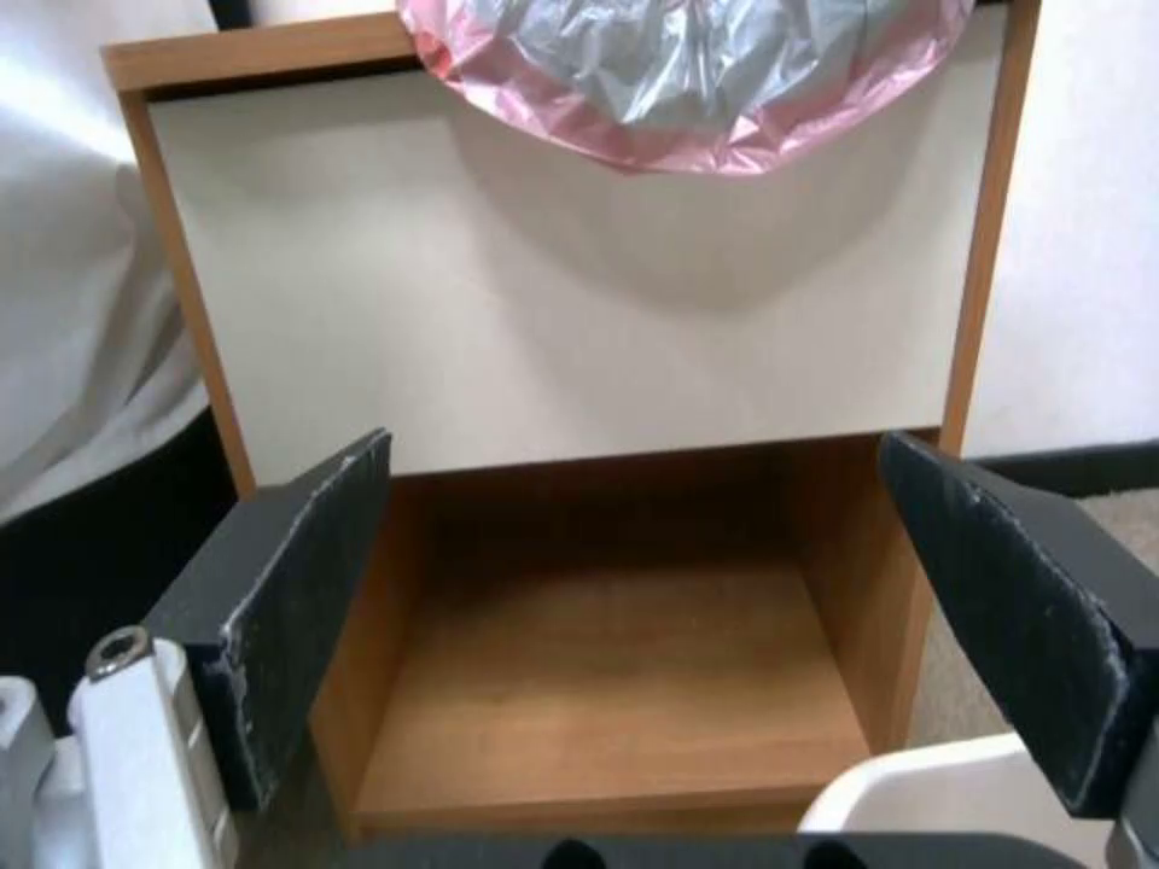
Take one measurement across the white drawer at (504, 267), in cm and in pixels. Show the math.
Actual size ≈ 34.1 cm
Edge pixels: (204, 301), (973, 216)
Size in pixels = √((973 − 204)² + (301 − 216)²) = 774 px
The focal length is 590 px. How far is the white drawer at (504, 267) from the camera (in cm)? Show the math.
Distance = focal length × actual size ÷ size in pixels = 590 × 34.1 ÷ 774 = 26.0 cm
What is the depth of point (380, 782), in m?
0.429
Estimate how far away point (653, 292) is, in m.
0.261
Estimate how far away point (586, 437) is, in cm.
29.0
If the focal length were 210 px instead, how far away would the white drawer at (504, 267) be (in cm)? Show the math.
Distance = focal length × actual size ÷ size in pixels = 210 × 34.1 ÷ 774 = 9.3 cm
